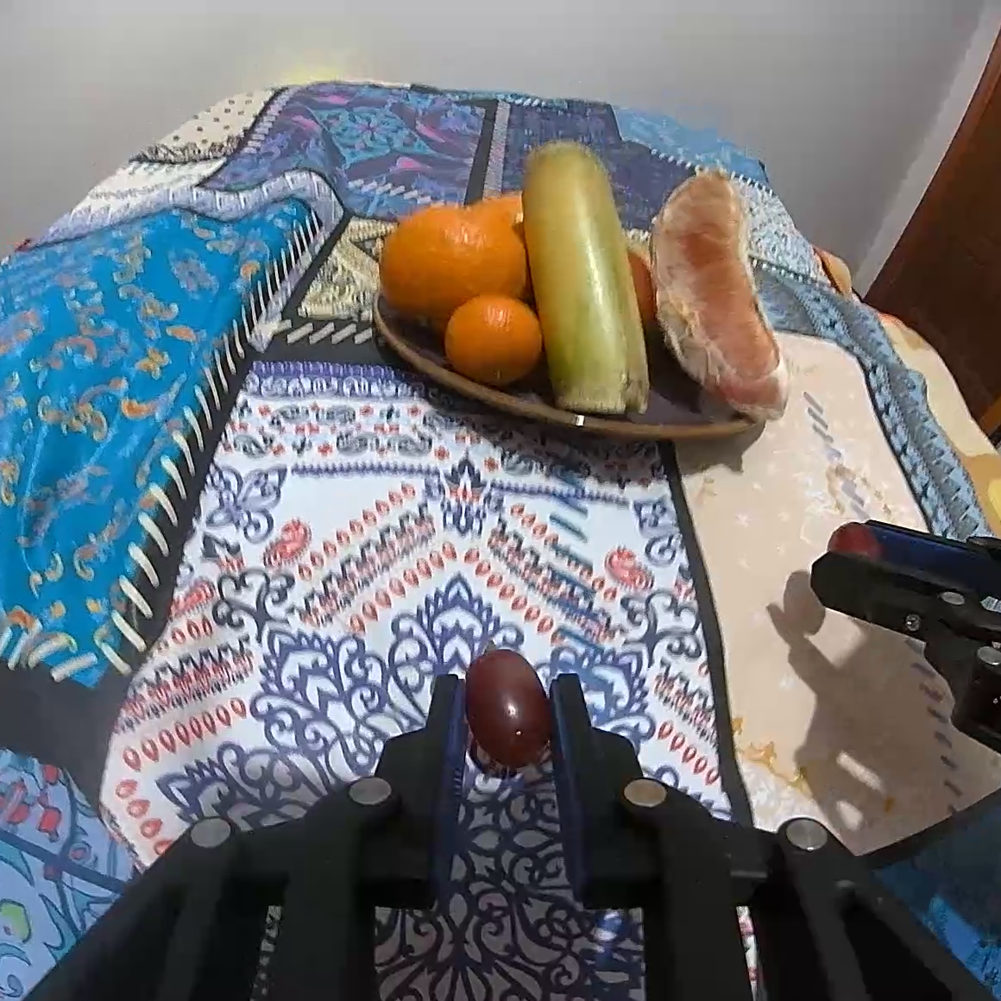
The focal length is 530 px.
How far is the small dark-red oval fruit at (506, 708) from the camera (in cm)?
12.0
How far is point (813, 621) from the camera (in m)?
0.168
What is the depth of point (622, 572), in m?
0.168
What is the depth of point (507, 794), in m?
0.125
